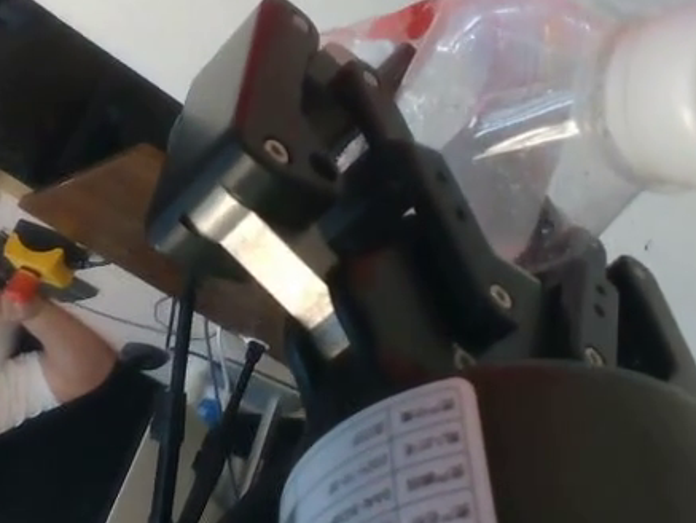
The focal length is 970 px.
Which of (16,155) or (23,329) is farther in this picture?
(23,329)

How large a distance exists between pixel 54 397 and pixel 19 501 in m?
1.223

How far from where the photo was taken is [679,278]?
0.666m

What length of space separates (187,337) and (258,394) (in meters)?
0.563

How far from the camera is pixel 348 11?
20.70 inches

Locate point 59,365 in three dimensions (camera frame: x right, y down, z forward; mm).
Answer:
(-545, 197, 1825)

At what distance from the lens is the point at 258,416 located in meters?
1.767

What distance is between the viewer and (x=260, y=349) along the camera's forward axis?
1351 millimetres

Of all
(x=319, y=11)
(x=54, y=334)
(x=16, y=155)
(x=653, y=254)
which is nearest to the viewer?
(x=319, y=11)

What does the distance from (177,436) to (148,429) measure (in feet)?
1.064

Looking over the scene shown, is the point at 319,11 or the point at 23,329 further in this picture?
the point at 23,329

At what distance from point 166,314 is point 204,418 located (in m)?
0.184

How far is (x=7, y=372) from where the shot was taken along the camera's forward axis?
187.3 centimetres

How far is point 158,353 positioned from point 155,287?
1.614ft

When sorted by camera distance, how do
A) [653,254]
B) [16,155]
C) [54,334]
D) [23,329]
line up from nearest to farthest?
[653,254] → [16,155] → [54,334] → [23,329]

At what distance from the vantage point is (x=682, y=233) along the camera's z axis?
0.611m

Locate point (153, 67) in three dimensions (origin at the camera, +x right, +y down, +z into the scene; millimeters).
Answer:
(-134, -134, 662)

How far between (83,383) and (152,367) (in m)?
0.135

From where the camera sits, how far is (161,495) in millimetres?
1099

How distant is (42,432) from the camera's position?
9.345 feet

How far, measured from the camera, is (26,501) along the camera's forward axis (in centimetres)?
291.3

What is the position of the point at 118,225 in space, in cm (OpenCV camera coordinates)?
(-26.8, -4.2, 112.3)
